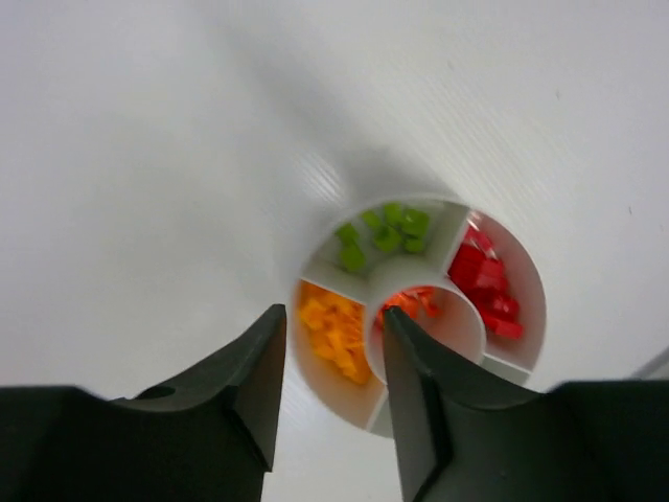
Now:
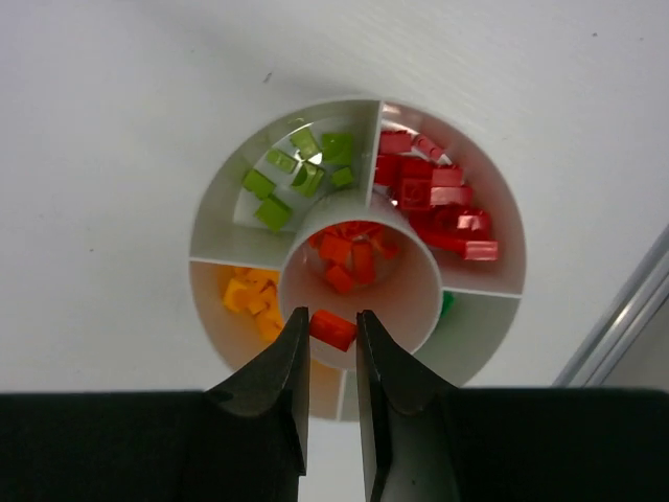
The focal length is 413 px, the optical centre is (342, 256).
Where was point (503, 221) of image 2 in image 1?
[528, 317]
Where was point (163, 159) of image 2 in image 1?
[273, 184]
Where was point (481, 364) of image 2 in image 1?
hidden
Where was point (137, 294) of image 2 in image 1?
[207, 281]
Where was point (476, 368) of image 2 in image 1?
hidden
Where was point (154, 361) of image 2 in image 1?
[197, 341]
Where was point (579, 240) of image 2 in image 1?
[569, 349]
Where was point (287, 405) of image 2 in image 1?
on the gripper
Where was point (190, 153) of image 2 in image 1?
[296, 186]
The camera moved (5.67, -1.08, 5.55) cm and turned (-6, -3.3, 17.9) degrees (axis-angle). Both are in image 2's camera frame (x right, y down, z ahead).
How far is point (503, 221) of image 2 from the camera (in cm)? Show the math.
In image 1: (528, 317)
Lens distortion: small
With the camera's turn undone = (528, 317) rotated by (6, 3.3, -17.9) degrees = (560, 210)
Parallax in x = 560 - 503 = 57 px
Pixels from centre = 560 - 342 = 218 px
Depth = (focal length * move right - pixels from centre * move ahead) / parallax = (413 * 5.67 - 218 * 5.55) / 57 = (2341.71 - 1209.9) / 57 = 1131.81 / 57 = 19.9 cm
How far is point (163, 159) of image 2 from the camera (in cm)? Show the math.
In image 1: (273, 184)
Lens distortion: small
With the camera's turn undone = (273, 184) rotated by (6, 3.3, -17.9) degrees = (270, 162)
Parallax in x = 270 - 163 = 107 px
Pixels from centre = 270 - 342 = -72 px
Depth = (focal length * move right - pixels from centre * move ahead) / parallax = (413 * 5.67 - (-72) * 5.55) / 107 = (2341.71 - (-399.6)) / 107 = 2741.31 / 107 = 25.6 cm
